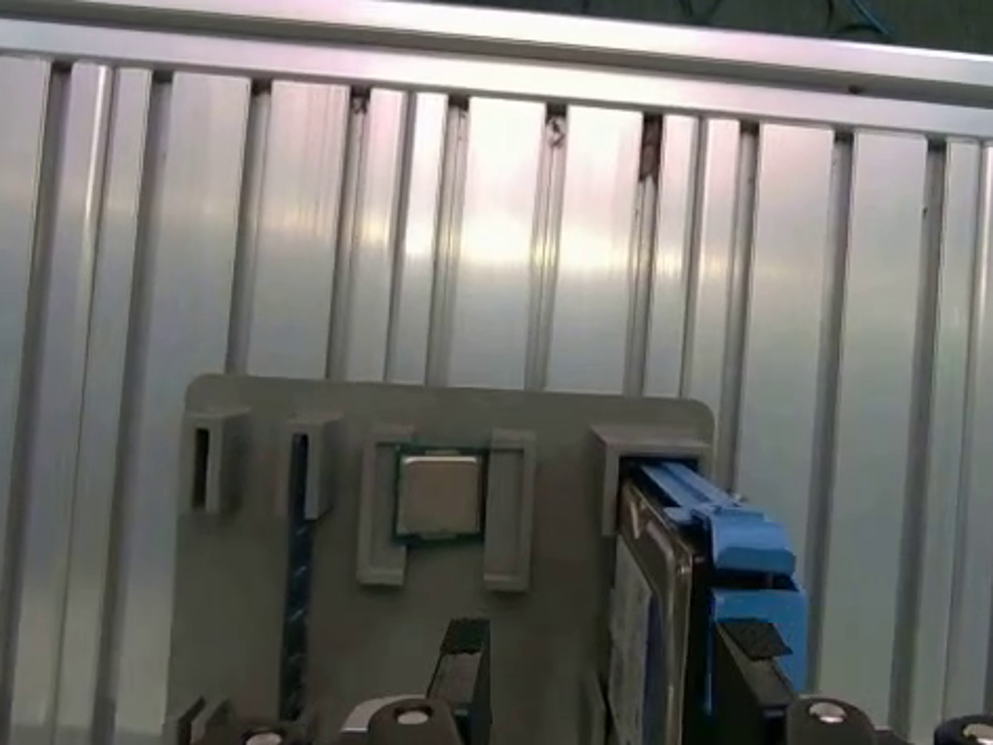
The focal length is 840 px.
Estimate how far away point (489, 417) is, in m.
0.33
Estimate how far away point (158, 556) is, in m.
0.33
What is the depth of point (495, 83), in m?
0.34
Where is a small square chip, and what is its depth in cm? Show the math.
Pixel: (436, 493)
Opposite edges: (439, 453), (439, 539)
Span in the image = 539 - 453 = 86 px
Physical span ≈ 3.3 cm
Depth = focal length * physical span / span in the image = 840 * 3.3 / 86 = 32.2 cm
